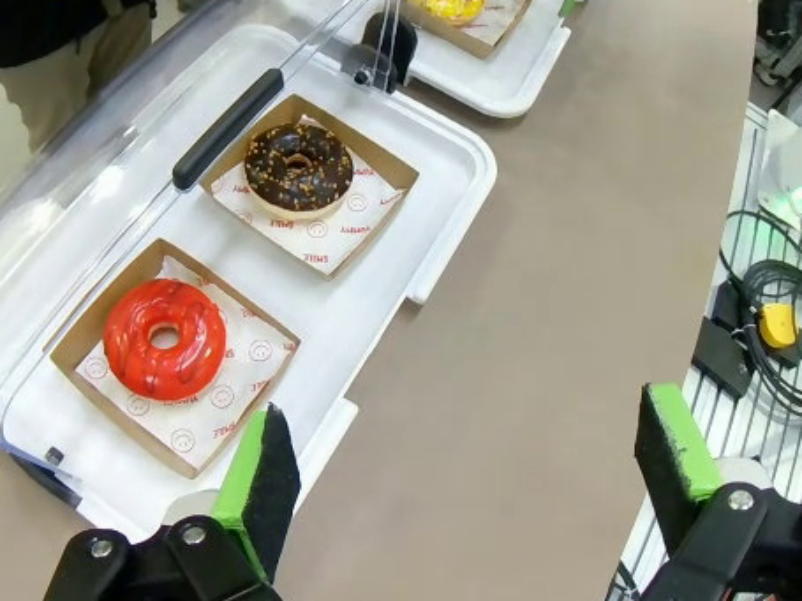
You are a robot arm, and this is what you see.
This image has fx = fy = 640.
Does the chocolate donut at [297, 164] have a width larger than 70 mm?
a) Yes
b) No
a
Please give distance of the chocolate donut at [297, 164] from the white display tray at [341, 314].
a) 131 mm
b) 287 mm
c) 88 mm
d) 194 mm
a
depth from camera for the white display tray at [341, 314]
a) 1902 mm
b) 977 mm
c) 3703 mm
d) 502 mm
d
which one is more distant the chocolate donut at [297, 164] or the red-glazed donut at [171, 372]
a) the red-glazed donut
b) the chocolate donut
b
